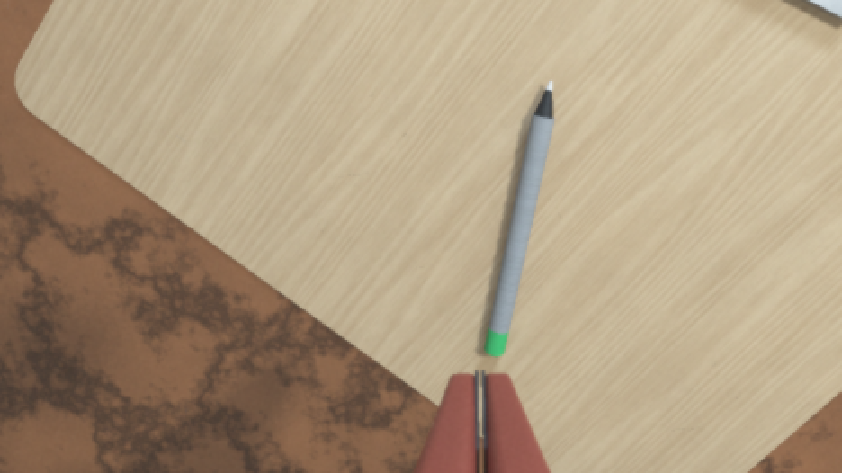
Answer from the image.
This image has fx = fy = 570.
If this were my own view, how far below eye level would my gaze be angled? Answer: 69°
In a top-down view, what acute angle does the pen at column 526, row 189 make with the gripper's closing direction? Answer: 79°
